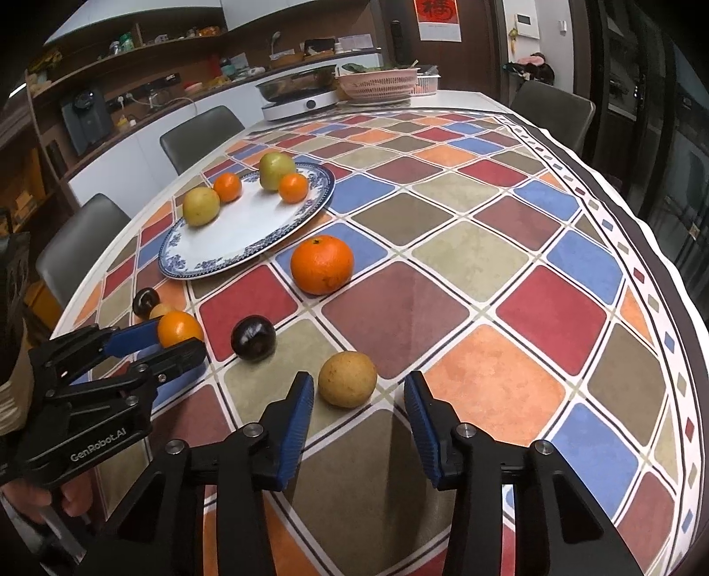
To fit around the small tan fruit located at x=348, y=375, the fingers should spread 3 cm.
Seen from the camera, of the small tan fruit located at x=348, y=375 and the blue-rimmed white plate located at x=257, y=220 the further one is the blue-rimmed white plate.
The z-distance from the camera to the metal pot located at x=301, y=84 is 57 cm.
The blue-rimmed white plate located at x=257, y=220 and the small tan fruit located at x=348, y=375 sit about 21 cm from each other.
